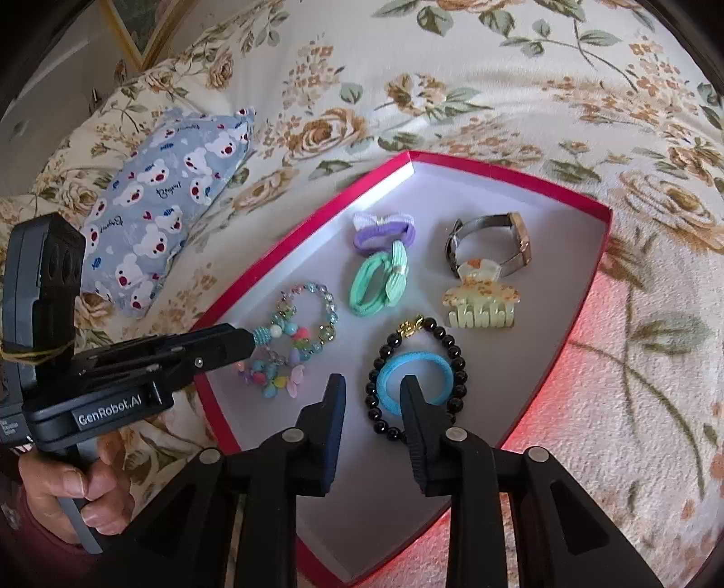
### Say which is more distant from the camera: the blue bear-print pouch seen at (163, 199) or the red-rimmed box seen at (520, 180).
blue bear-print pouch

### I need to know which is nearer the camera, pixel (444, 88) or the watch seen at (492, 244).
watch seen at (492, 244)

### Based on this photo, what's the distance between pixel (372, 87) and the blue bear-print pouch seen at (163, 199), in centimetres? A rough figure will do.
45

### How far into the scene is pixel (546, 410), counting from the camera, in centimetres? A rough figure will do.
11

